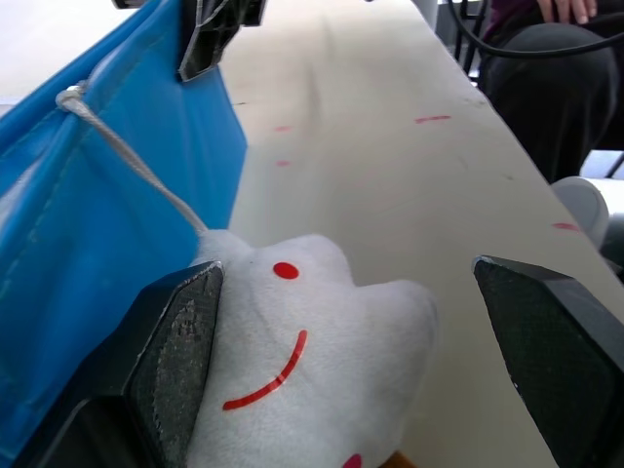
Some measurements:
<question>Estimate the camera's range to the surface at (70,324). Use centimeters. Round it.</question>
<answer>8 cm</answer>
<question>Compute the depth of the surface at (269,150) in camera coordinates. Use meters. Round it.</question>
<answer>0.22 m</answer>
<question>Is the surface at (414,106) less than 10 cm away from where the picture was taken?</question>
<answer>No</answer>
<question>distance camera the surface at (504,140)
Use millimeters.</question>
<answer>203 mm</answer>
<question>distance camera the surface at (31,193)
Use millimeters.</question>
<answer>71 mm</answer>
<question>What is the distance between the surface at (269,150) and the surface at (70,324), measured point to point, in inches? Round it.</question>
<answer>6 in</answer>
